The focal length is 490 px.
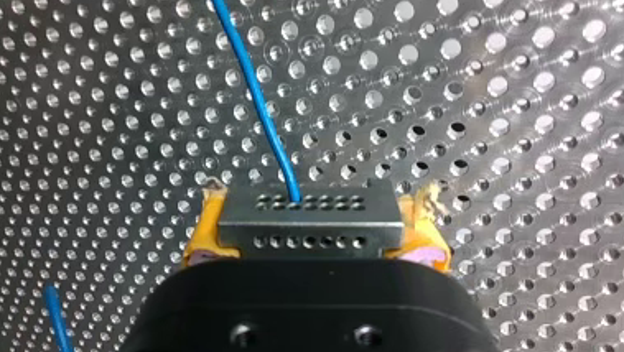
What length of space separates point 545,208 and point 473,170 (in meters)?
0.040

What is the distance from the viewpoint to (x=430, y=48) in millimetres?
240

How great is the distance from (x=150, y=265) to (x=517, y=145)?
0.875ft

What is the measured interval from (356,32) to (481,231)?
0.411 ft

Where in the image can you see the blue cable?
(259,94)

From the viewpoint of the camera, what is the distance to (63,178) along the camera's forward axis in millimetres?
361

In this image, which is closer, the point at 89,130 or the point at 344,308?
the point at 344,308

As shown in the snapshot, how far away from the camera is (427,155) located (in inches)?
10.31

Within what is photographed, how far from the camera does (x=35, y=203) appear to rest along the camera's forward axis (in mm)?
383

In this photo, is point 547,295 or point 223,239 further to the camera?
point 547,295

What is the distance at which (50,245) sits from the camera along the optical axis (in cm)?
39.8

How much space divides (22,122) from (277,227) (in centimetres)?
31.4

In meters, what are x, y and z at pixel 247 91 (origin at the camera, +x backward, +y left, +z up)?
(-0.282, 0.037, 0.049)

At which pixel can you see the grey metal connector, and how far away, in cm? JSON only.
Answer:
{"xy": [307, 217], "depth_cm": 11.6}

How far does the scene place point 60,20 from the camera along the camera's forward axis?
30.7 cm

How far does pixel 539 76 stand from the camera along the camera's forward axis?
22.9cm

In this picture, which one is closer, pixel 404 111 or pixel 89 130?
pixel 404 111

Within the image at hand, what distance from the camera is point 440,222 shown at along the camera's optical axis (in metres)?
0.275

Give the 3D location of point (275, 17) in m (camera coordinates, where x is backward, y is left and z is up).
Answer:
(-0.260, 0.019, 0.083)
